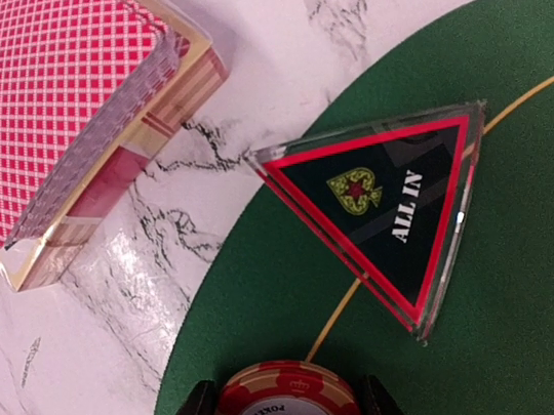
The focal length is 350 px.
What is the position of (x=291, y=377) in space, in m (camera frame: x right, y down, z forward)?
(0.003, 0.040, 0.077)

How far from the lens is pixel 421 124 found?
0.091m

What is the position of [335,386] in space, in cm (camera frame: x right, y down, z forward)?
(1.4, 4.3, 7.7)

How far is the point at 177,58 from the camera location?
0.258ft

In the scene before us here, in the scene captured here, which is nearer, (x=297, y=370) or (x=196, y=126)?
(x=297, y=370)

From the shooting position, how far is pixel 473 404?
0.090 meters

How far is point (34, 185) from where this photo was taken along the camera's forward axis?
66 mm

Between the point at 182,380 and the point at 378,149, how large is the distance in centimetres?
8.9

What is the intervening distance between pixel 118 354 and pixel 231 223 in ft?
0.190

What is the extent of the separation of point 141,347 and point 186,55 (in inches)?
3.40

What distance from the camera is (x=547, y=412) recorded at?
88 millimetres

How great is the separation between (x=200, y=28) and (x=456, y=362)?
0.132 metres

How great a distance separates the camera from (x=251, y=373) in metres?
0.079

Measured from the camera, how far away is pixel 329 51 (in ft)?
0.325

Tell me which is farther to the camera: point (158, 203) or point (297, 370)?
point (158, 203)

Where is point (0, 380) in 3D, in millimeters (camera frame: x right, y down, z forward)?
(-117, 71, 104)

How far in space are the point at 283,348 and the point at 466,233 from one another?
0.063 metres

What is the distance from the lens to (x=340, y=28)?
9.9 cm

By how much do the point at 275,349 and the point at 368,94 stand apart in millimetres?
78

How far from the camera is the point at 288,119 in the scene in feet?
0.325
